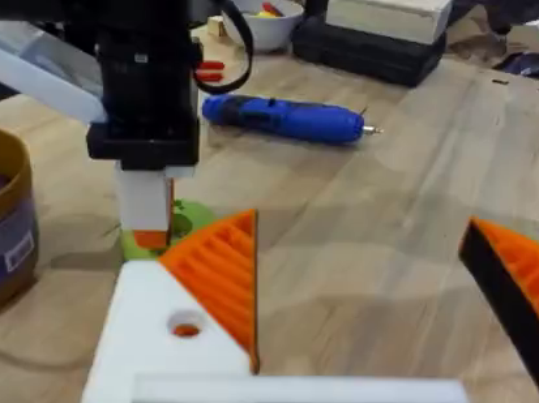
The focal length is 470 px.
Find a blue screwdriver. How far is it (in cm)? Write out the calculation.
Location: (306, 120)
Edges: (289, 137), (293, 102)
Size in the image = √((293 - 289)² + (137 - 102)²) = 35 px
Real size ≈ 4.3 cm
Distance from the camera = focal length · real size / size in the image = 470 · 4.3 / 35 = 57.7 cm
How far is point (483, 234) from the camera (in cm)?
17.9
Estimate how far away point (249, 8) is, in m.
0.891
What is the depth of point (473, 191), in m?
0.533
